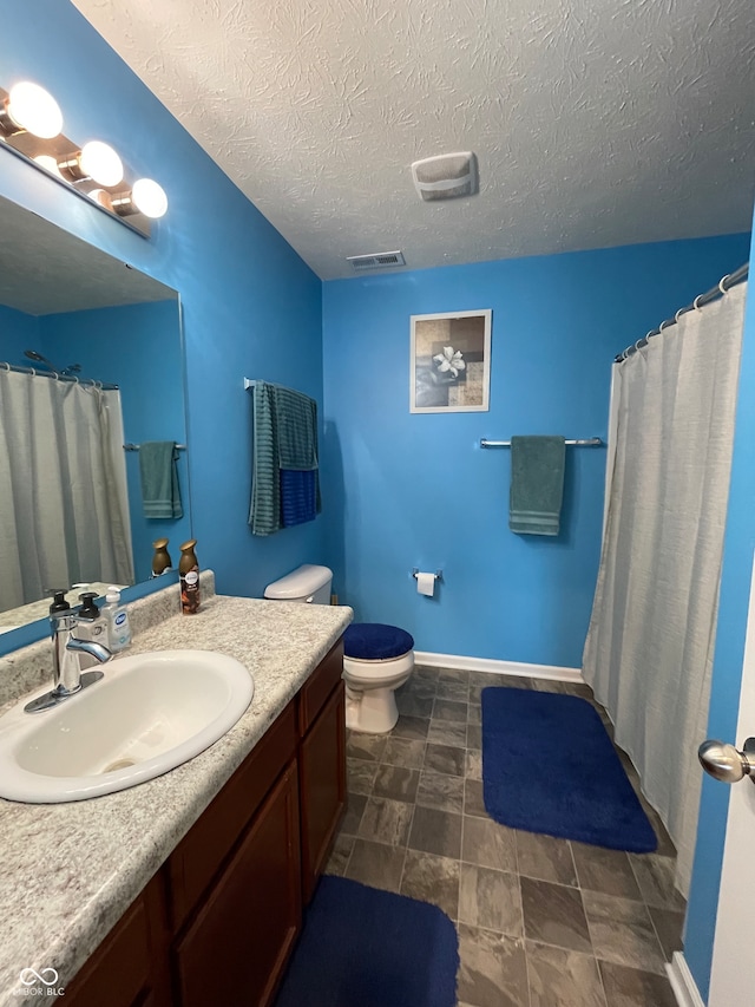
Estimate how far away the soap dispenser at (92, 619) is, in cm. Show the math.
Edges: (91, 591), (91, 641)
Physical size ≈ 12.4 cm
Size in pixels = 641 − 591 = 50 px
Focal length ≈ 400 px
Depth = focal length × physical size / size in pixels = 400 × 12.4 / 50 = 99.2 cm
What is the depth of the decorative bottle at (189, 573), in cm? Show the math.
Edges: (187, 541), (192, 614)
Physical size ≈ 24.0 cm
Size in pixels = √((192 − 187)² + (614 − 541)²) = 73 px
Depth = focal length × physical size / size in pixels = 400 × 24.0 / 73 = 131.5 cm
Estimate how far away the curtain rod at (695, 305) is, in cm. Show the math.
Edges: (615, 357), (748, 270)
Physical size ≈ 45.0 cm
Size in pixels = √((748 − 615)² + (357 − 270)²) = 159 px
Depth = focal length × physical size / size in pixels = 400 × 45.0 / 159 = 113.2 cm
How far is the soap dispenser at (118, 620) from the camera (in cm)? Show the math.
Edges: (110, 586), (122, 651)
Physical size ≈ 17.2 cm
Size in pixels = √((122 − 110)² + (651 − 586)²) = 66 px
Depth = focal length × physical size / size in pixels = 400 × 17.2 / 66 = 104.2 cm
